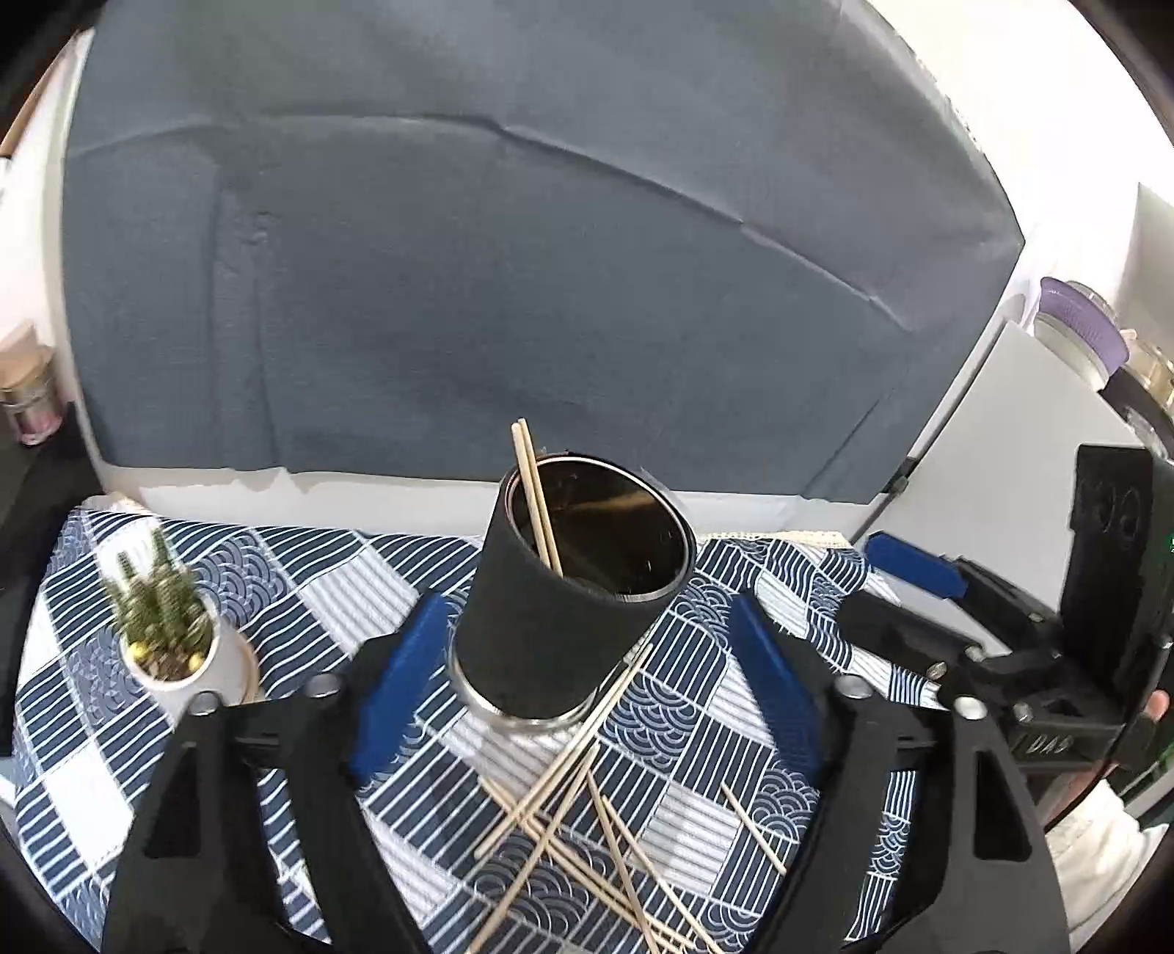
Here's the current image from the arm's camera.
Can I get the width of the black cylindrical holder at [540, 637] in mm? 91 mm
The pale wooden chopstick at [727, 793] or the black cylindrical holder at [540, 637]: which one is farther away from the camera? the pale wooden chopstick
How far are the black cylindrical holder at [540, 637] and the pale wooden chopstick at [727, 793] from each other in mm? 223 mm
